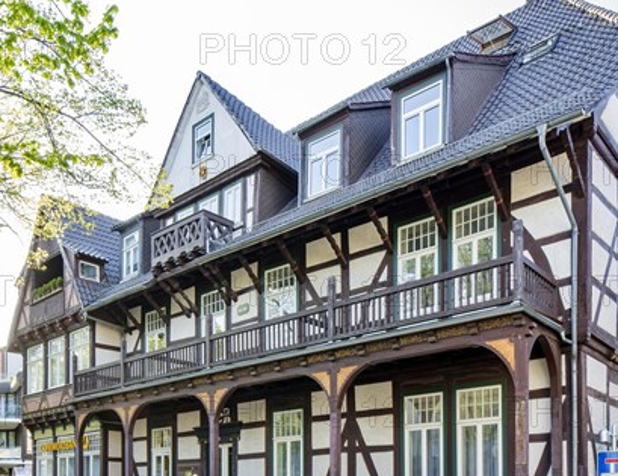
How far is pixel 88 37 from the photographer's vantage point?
34.5ft

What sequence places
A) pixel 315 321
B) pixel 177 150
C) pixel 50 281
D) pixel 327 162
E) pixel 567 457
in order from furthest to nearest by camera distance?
1. pixel 50 281
2. pixel 177 150
3. pixel 327 162
4. pixel 315 321
5. pixel 567 457

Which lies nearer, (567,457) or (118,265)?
(567,457)

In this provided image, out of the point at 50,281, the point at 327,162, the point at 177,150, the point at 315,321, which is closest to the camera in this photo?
the point at 315,321

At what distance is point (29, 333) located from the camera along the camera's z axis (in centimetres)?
3095

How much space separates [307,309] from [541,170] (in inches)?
219

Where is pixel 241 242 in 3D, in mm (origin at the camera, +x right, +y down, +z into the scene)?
(-1563, 107, 18864)

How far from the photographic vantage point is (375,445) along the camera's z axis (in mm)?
16261

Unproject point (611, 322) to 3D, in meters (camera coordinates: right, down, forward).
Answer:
(5.74, 1.61, 15.18)

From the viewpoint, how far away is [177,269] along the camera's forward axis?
21.5 meters

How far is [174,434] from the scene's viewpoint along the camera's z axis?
22.5 metres

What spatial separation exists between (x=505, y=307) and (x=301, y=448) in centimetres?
764

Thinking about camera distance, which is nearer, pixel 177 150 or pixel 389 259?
pixel 389 259

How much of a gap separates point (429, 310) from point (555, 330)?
2289 mm

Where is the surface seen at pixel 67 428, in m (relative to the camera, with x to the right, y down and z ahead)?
(-8.47, 6.68, 28.81)

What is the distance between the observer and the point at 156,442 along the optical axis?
23.4 m

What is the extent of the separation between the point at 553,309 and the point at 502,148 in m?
2.89

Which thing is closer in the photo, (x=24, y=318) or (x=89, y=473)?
(x=89, y=473)

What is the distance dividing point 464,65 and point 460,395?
6.81m

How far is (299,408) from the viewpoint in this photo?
18.3 metres

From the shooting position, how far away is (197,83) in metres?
24.7

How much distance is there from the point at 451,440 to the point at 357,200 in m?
4.88

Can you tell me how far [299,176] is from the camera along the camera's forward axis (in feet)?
67.5
